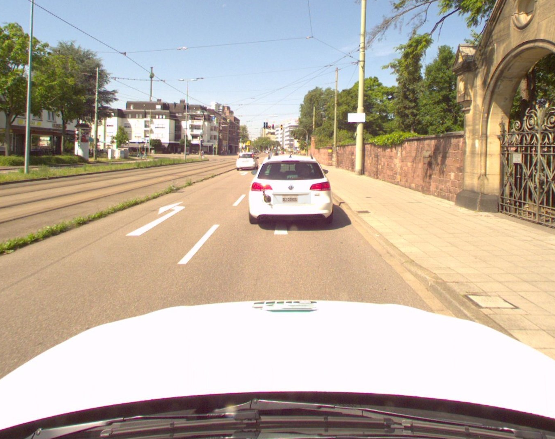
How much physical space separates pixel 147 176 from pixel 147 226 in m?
14.6

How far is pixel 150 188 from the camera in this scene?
16075mm

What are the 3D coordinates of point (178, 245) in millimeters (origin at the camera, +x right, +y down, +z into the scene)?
(-1629, 388, 6673)

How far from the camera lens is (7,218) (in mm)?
8970

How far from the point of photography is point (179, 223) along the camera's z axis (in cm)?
851

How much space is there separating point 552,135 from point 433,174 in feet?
19.3

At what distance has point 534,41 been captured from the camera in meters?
7.08

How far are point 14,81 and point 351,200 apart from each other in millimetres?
28314

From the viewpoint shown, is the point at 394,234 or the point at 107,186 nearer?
the point at 394,234

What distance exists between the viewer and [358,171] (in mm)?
23963

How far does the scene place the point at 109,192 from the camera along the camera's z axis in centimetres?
1445

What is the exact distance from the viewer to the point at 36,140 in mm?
57183

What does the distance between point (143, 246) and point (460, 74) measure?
353 inches

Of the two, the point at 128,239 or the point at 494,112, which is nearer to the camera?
the point at 128,239

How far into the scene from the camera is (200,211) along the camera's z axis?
1001cm

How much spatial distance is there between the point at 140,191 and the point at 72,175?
854 centimetres

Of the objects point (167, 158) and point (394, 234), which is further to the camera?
point (167, 158)

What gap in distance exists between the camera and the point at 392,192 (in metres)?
13.1

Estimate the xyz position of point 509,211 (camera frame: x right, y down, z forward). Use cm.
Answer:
(523, -22, 899)

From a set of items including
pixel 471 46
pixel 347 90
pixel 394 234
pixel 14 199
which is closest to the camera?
pixel 394 234

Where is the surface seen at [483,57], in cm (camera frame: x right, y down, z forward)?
(493, -380, 894)

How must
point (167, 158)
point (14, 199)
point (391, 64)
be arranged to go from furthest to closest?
point (167, 158), point (14, 199), point (391, 64)

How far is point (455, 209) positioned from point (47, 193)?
1273 centimetres
